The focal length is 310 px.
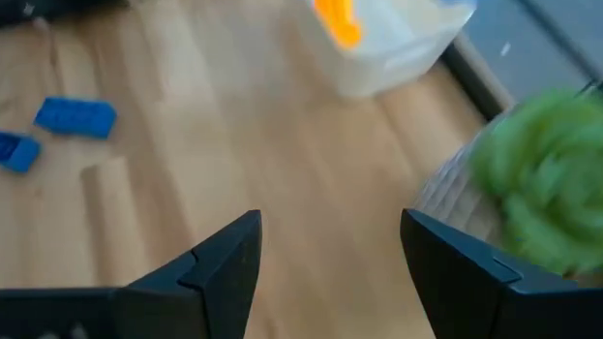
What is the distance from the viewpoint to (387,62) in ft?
0.95

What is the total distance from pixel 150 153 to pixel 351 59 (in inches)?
8.55

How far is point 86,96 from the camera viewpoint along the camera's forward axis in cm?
34.2

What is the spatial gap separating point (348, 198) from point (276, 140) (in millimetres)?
94

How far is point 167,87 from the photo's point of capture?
1.140ft

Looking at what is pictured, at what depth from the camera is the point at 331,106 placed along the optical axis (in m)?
0.34

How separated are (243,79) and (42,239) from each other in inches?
9.71

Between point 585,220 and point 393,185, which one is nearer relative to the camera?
point 585,220

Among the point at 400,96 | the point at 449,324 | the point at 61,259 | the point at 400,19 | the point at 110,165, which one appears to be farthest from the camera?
the point at 400,19

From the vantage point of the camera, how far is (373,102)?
0.35 m

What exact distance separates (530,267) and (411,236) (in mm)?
34

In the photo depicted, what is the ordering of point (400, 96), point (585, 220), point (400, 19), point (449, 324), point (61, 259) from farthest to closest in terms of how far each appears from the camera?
point (400, 19)
point (400, 96)
point (61, 259)
point (585, 220)
point (449, 324)

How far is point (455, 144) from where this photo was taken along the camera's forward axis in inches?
12.94

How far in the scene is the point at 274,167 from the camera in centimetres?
31.5

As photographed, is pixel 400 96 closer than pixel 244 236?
No

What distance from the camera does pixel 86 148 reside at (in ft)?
1.04

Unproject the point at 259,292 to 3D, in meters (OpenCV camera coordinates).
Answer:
(-0.036, 0.106, 0.271)

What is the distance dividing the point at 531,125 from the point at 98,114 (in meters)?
0.36

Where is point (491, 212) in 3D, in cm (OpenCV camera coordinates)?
(10.3, 2.3, 16.8)

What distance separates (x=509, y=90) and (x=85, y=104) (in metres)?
0.46

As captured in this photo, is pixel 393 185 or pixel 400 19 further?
pixel 400 19

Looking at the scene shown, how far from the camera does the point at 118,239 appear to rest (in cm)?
28.5

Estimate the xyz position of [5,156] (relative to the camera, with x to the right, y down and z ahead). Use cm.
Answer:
(-27.6, -1.2, 29.2)
